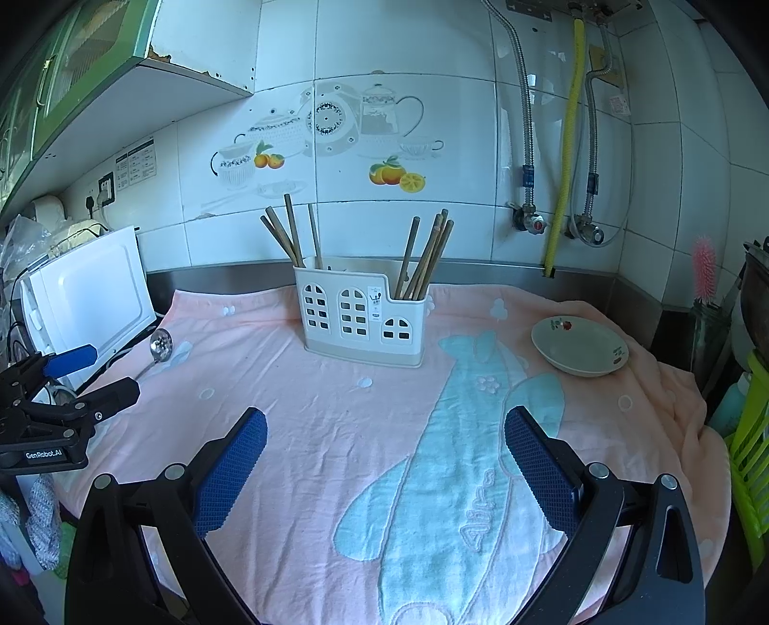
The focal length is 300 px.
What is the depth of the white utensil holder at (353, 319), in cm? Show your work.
True size ≈ 15.8 cm
Edges: (355, 361), (362, 258)
Apparent size = √((362 - 355)² + (361 - 258)²) = 103 px
Depth = focal length · true size / apparent size = 300 · 15.8 / 103 = 46.0 cm
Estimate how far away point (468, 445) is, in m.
0.303
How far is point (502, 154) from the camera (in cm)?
43.9
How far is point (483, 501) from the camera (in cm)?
24.0
